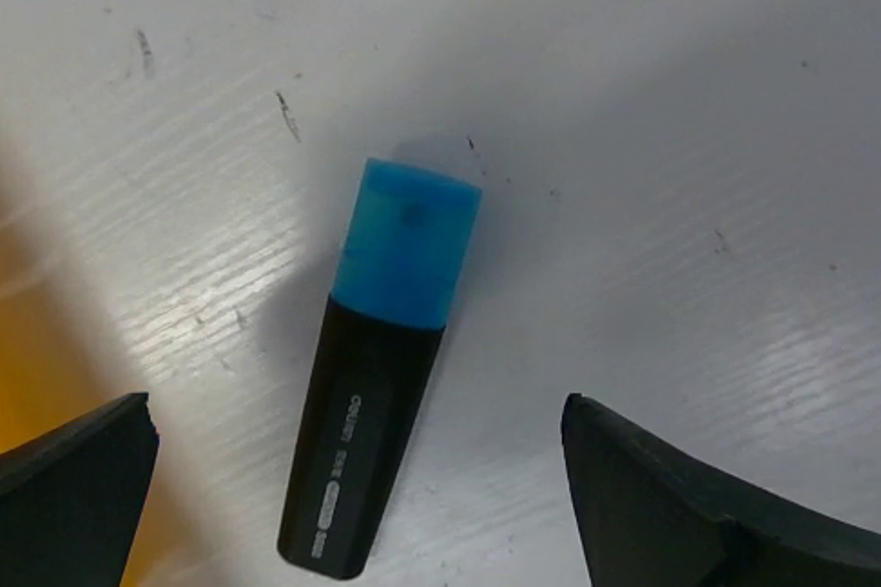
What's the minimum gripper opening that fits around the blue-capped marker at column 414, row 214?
1.0in

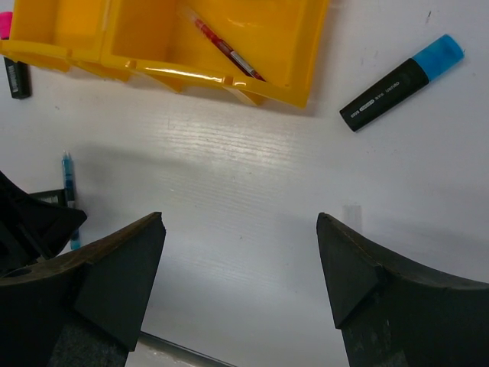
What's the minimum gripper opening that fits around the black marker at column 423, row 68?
1.0in

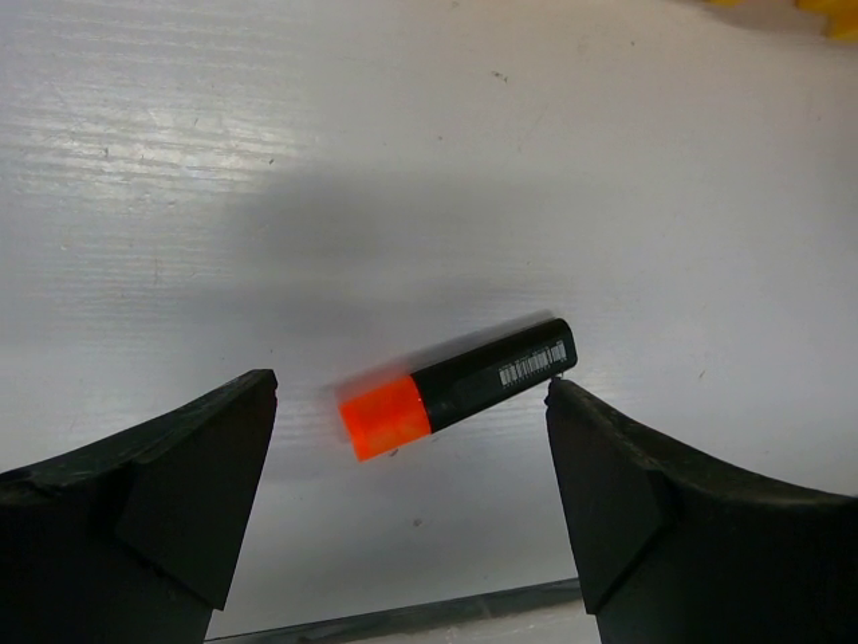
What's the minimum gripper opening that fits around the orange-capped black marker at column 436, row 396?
1.0in

